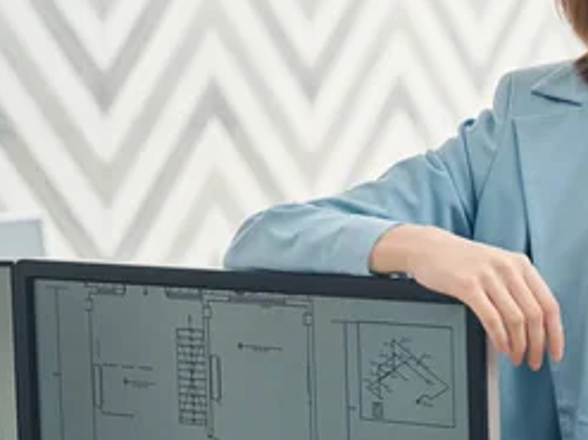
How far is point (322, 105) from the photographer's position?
3.32 metres

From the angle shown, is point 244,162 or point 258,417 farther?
point 244,162

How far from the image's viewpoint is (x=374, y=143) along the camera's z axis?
343 cm

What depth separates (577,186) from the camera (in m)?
1.57

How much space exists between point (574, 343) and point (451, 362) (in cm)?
30

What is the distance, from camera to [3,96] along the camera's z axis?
2.81 meters

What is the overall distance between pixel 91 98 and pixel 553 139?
1440mm

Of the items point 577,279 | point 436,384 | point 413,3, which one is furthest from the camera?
point 413,3

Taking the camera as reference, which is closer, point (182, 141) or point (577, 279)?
point (577, 279)

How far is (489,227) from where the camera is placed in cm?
162

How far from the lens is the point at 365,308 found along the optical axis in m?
1.28

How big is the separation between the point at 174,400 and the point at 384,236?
0.69ft

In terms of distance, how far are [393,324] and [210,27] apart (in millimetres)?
1895

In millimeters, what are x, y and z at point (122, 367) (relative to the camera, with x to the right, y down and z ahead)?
(-133, 115, 1417)

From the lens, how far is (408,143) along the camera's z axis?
3.49 m

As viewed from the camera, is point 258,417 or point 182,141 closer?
point 258,417

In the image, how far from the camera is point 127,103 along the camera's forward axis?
9.83ft

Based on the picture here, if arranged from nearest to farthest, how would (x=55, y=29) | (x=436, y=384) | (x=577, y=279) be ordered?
(x=436, y=384) < (x=577, y=279) < (x=55, y=29)

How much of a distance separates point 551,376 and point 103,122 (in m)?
1.54

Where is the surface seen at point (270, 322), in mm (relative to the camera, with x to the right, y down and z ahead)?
(-17, 76, 1334)

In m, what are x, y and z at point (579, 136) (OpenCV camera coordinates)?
(0.25, -0.07, 1.60)

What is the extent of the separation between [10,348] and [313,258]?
0.25 metres

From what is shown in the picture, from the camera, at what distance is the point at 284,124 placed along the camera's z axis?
3257 millimetres
